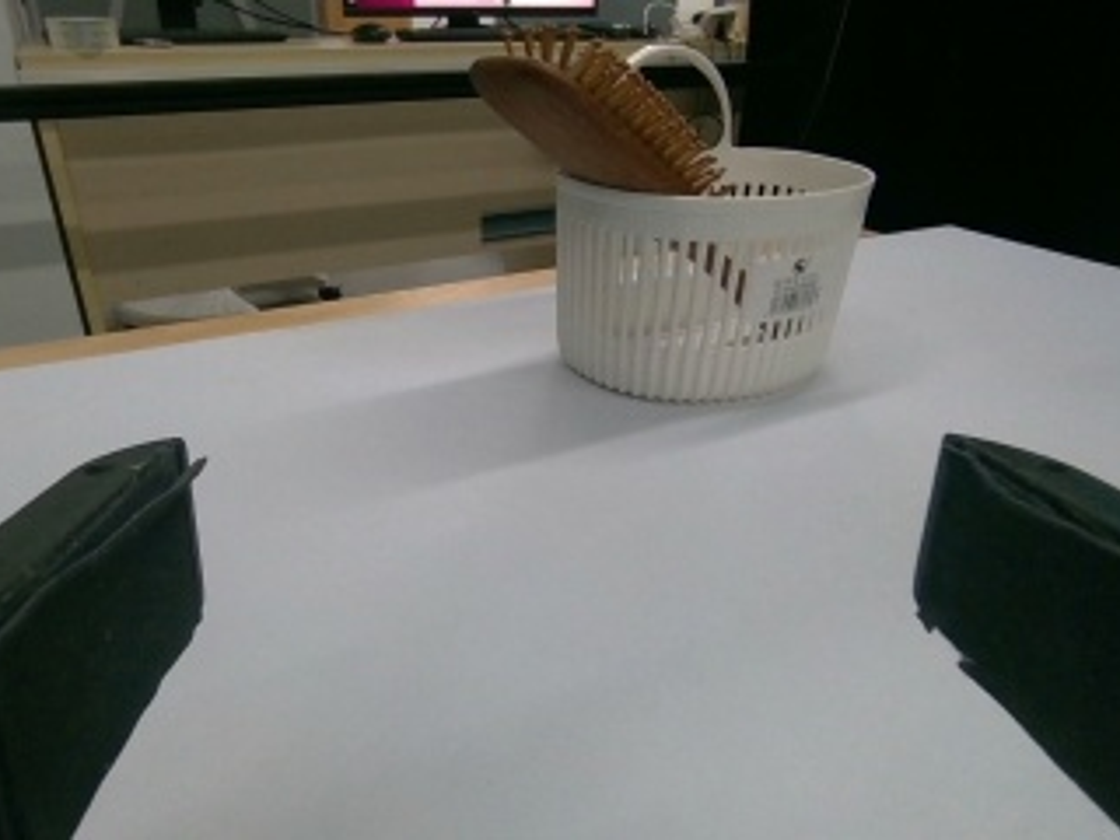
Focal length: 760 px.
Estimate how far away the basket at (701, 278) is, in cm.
36.3
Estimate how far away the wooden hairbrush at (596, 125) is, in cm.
30.9
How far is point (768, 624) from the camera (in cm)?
23.6
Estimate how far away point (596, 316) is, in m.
0.370
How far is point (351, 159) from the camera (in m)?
1.446
